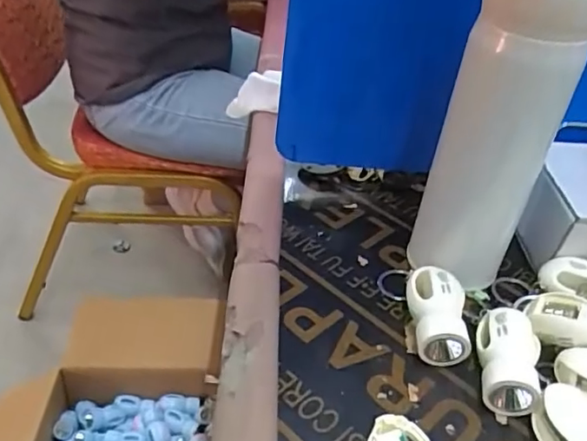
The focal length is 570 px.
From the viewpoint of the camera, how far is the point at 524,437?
0.307 m

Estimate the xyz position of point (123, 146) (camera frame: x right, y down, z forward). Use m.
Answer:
(-0.305, -0.133, 1.018)

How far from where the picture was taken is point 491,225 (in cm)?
38.0

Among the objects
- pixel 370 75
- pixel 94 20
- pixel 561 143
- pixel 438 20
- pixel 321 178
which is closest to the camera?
pixel 438 20

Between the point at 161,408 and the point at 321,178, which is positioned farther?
the point at 161,408

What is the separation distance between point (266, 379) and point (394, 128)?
219 millimetres

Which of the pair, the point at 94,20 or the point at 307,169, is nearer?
the point at 307,169

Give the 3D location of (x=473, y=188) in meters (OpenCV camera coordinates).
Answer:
(0.120, -0.021, 0.379)

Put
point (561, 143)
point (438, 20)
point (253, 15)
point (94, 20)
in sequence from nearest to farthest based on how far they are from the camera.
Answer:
point (438, 20)
point (561, 143)
point (94, 20)
point (253, 15)

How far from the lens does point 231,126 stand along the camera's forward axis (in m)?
0.968

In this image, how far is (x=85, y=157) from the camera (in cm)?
104.2

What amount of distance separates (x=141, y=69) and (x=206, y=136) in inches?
5.97

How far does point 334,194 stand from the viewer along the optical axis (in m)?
0.470

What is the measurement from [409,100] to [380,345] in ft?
0.567

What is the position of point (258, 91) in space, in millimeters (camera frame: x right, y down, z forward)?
(-35, -127, 557)

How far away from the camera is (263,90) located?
0.553 meters

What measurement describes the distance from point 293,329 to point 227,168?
701 millimetres

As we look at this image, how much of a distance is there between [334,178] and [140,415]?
26.26 inches

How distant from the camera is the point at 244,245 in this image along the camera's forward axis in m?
0.403

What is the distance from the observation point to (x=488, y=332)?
337 mm

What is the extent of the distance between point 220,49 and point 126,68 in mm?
173

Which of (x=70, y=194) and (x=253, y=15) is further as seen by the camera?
(x=253, y=15)

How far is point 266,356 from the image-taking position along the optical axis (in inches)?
12.74
